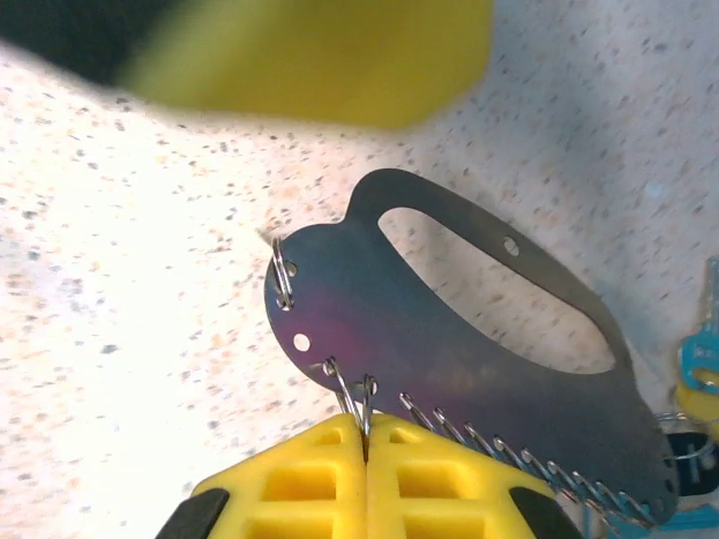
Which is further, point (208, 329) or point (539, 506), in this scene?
point (208, 329)

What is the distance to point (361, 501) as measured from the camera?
6.0 cm

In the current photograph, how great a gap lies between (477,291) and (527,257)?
0.023 meters

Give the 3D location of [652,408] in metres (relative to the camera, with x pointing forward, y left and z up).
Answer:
(0.169, -0.111, -0.052)

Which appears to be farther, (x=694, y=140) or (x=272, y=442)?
(x=694, y=140)

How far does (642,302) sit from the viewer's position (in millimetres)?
175

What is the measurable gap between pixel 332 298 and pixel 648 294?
0.139 m

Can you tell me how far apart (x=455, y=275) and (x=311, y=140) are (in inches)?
3.10

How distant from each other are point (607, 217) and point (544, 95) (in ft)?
0.187

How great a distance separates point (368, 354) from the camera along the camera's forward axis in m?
0.103

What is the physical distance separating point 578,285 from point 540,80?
87 mm

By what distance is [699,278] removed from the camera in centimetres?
17.6

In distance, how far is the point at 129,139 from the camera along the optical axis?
181mm

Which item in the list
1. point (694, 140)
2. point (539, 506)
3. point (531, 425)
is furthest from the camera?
point (694, 140)

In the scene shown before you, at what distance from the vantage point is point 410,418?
0.102m

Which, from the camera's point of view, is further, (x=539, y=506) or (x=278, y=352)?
(x=278, y=352)

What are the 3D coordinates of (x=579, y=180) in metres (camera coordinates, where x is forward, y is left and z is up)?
(0.182, -0.089, 0.036)

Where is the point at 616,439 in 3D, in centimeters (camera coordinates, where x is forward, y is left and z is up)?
(13.0, -7.5, -5.0)

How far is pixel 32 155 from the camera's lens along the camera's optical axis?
179mm

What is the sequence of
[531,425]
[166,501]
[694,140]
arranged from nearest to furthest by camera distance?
[531,425]
[166,501]
[694,140]

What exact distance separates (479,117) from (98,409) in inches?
7.32

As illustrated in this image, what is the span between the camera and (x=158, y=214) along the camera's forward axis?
0.580 feet

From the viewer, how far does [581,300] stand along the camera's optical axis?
17.3cm
